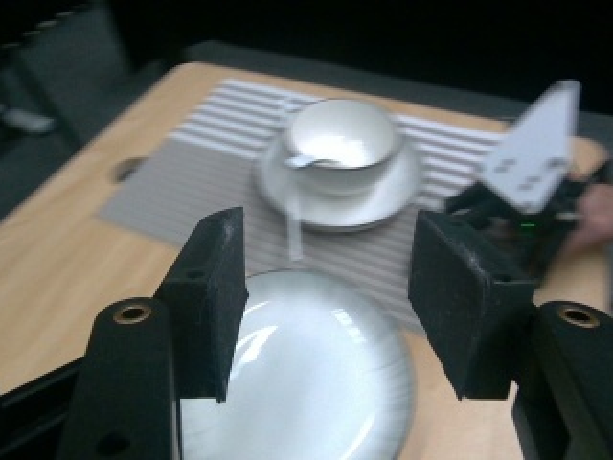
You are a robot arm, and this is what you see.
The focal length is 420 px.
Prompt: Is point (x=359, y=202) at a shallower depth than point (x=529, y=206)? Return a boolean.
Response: False

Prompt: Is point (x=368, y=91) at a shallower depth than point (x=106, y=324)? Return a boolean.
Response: False

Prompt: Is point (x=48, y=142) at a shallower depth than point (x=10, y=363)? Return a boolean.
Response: False

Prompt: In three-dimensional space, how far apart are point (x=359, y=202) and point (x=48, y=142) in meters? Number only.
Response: 1.486

